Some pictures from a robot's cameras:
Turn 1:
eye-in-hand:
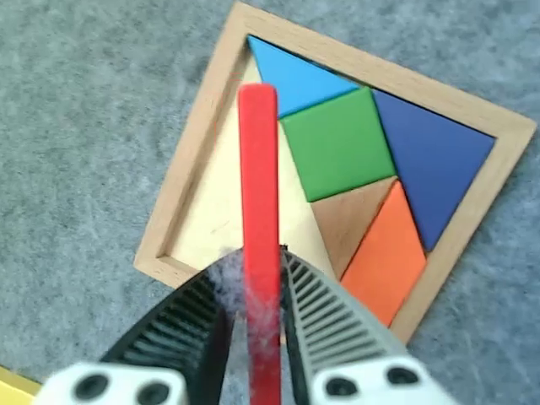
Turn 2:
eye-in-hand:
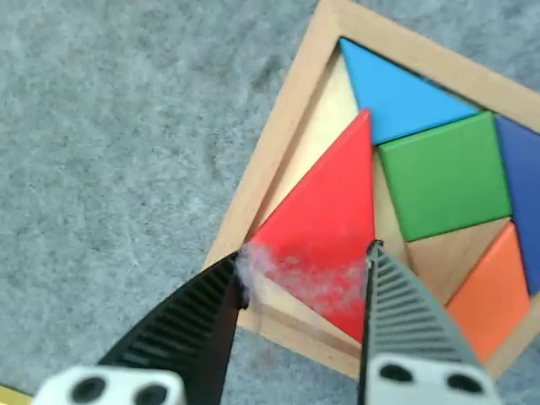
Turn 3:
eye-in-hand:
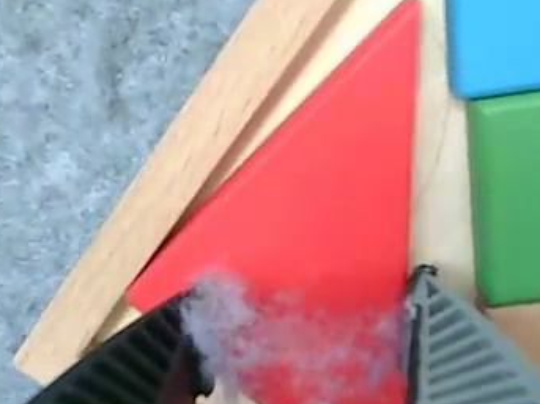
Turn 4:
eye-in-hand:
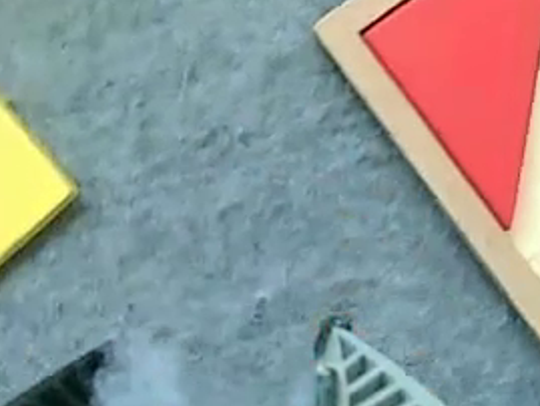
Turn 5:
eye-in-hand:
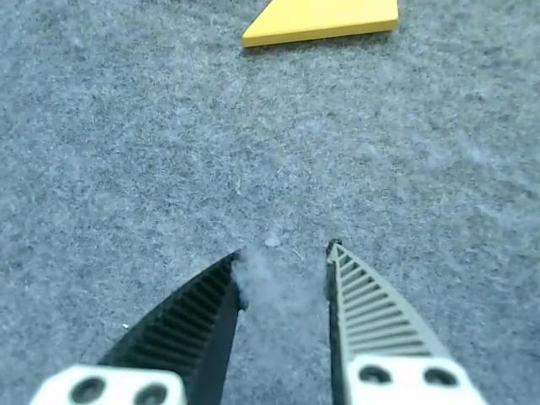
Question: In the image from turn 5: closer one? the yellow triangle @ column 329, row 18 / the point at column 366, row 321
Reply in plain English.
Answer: The point at column 366, row 321 is closest.

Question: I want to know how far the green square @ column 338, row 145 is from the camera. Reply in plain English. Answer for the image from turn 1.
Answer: Roughly 139 mm.

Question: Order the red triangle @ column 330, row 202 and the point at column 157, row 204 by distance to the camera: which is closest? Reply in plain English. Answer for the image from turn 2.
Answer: It's the red triangle @ column 330, row 202.

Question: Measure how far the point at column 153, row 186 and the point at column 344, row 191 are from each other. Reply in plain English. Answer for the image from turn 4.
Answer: Estimated: 57 mm.

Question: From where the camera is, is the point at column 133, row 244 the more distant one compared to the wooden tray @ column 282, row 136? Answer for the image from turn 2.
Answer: yes

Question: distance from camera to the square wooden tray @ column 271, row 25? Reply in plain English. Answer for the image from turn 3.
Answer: 107 mm.

